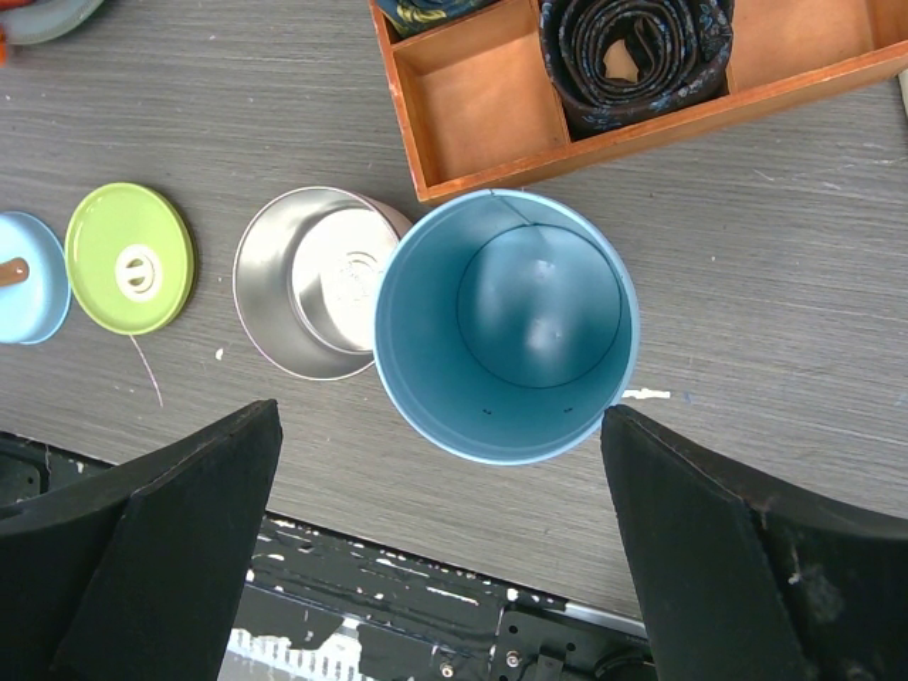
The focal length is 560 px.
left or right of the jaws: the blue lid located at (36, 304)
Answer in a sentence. I'd say left.
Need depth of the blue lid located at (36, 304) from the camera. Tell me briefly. Roughly 0.440 m from the viewpoint.
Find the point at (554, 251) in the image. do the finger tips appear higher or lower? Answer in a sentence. The finger tips are lower in the image.
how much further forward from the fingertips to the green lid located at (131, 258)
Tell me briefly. Close to 0.241 m.
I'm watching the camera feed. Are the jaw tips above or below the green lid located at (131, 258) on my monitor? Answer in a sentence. In the picture, the jaw tips are below the green lid located at (131, 258).
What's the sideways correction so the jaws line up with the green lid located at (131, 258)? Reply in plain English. 0.239 m left to line up with the green lid located at (131, 258).
